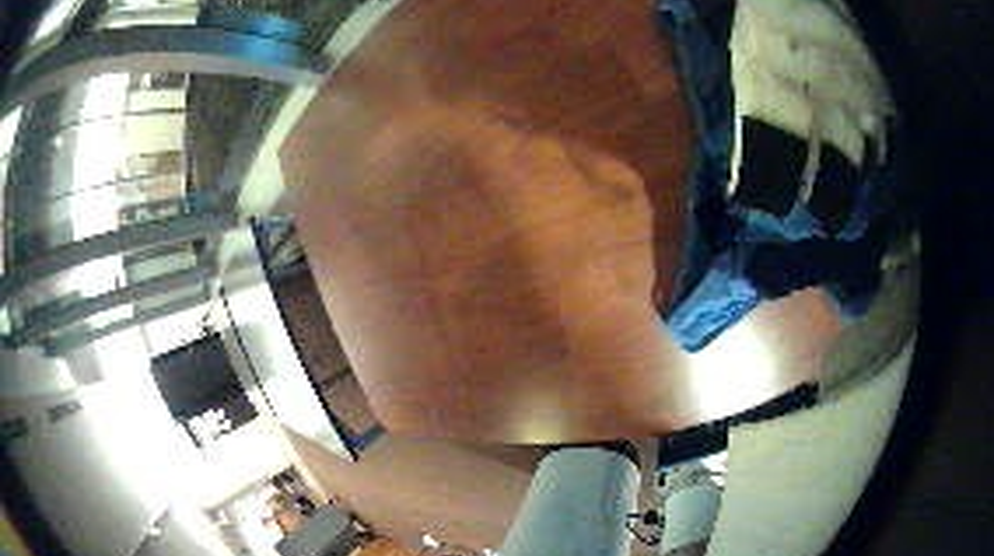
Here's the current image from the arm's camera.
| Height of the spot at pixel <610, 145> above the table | 0.000 m. |
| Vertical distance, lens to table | 0.245 m. |
